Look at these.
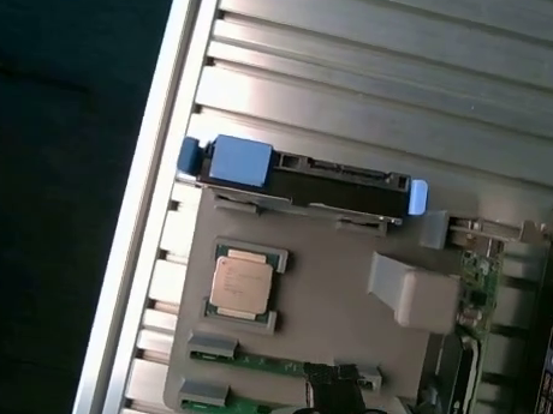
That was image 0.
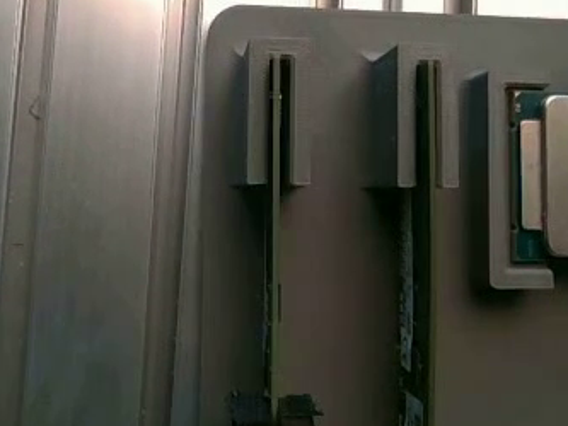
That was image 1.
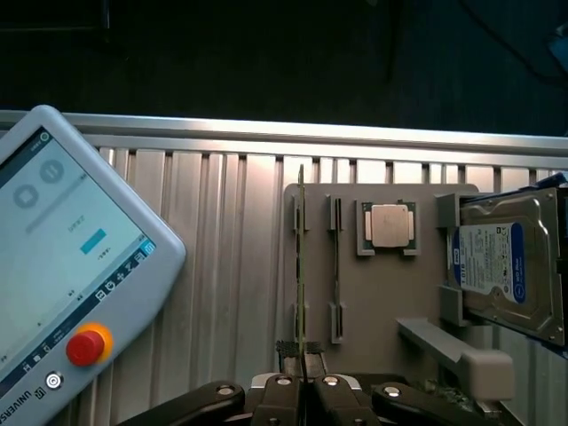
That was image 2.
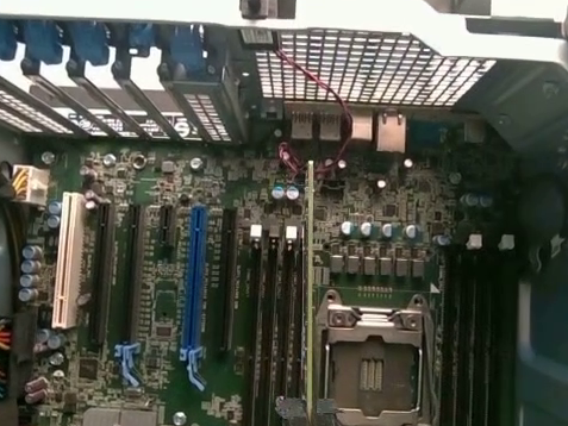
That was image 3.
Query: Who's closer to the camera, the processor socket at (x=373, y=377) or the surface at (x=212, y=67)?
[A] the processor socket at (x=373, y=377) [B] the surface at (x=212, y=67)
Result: B
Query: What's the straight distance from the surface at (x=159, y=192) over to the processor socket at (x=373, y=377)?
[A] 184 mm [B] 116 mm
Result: A
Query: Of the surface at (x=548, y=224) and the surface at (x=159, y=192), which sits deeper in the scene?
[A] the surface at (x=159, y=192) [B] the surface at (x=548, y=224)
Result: A
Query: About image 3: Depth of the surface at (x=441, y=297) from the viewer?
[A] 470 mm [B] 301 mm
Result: B
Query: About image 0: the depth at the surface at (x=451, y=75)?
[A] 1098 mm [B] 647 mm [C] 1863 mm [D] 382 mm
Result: D
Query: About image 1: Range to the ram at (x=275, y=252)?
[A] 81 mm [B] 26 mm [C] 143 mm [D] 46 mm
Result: C
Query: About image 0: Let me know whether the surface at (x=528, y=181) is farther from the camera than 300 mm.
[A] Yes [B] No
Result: A
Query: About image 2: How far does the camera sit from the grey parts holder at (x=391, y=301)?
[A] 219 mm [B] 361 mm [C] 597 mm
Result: B
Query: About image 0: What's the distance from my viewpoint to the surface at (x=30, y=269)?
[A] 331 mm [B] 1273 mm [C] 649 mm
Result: B
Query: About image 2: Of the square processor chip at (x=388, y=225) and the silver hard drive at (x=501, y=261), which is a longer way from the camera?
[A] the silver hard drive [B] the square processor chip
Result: B
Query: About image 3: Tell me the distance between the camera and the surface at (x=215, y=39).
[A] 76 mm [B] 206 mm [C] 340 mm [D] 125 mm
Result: B
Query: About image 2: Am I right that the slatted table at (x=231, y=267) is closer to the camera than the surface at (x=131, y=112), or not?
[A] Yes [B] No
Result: A
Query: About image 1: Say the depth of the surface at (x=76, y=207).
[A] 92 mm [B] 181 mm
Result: B
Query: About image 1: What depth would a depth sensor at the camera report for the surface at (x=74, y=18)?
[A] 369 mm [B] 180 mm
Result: B
